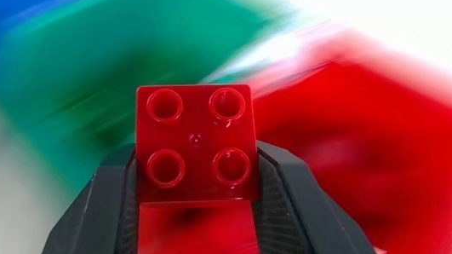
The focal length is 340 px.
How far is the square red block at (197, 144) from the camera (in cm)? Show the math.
True span ≈ 3.1 cm
Edge pixels: (136, 147), (255, 143)
Span in pixels = sqrt((255 - 136)^2 + (147 - 143)^2) = 119 px
Depth = focal length * true span / span in pixels = 340 * 3.1 / 119 = 8.9 cm
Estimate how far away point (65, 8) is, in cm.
20.4
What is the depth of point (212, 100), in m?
0.089
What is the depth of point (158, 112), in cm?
9.1
